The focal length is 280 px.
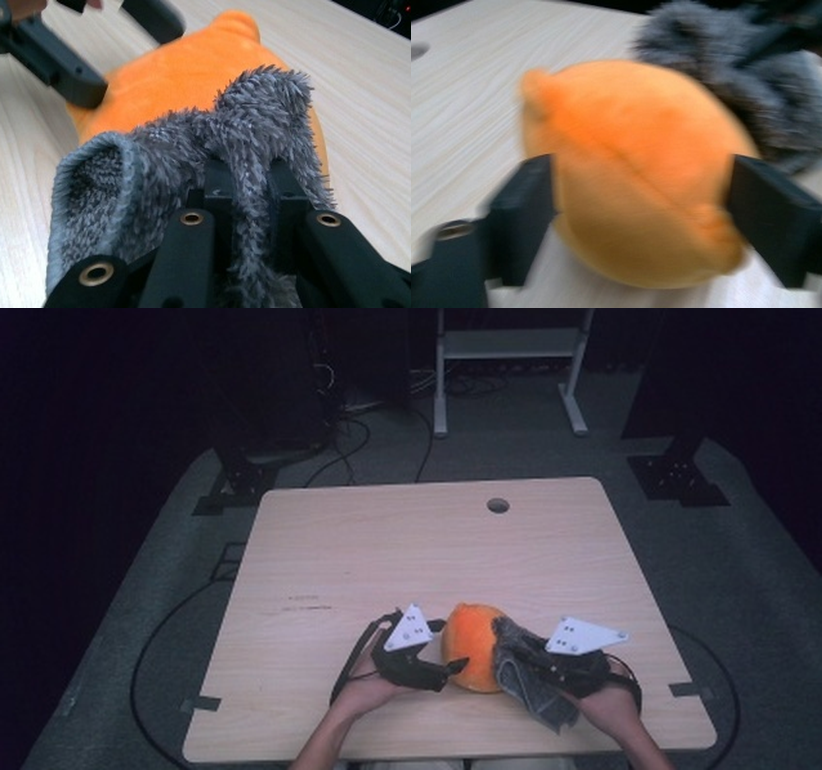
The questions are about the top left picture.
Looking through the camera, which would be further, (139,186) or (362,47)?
(362,47)

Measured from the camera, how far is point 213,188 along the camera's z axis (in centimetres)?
7.7

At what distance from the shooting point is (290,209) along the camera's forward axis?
72mm

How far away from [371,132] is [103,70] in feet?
0.908

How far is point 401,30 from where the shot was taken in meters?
1.591

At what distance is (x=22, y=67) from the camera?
277 millimetres

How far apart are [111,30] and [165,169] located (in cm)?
31.5

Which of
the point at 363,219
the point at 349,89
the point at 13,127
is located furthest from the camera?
the point at 349,89

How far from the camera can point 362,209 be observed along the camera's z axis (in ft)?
0.682

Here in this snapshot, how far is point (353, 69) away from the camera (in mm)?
348

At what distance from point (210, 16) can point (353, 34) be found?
0.221 m

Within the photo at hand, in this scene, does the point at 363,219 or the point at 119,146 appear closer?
the point at 119,146

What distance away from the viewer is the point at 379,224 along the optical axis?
7.89 inches

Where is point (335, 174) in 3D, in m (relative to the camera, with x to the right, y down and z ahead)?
(0.108, 0.017, 0.228)

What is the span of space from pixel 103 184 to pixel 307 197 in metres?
0.066

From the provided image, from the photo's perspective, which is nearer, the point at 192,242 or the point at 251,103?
the point at 192,242

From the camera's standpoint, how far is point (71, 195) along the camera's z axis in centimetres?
10.0

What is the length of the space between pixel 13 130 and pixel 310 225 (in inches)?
9.46

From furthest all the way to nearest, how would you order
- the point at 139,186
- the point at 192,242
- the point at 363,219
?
1. the point at 363,219
2. the point at 139,186
3. the point at 192,242

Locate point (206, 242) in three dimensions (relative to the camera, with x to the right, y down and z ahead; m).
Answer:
(0.000, 0.019, 0.061)

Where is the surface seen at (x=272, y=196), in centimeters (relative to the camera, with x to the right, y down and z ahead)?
(1.9, 1.2, 7.8)

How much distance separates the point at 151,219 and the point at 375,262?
63mm

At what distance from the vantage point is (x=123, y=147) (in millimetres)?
93
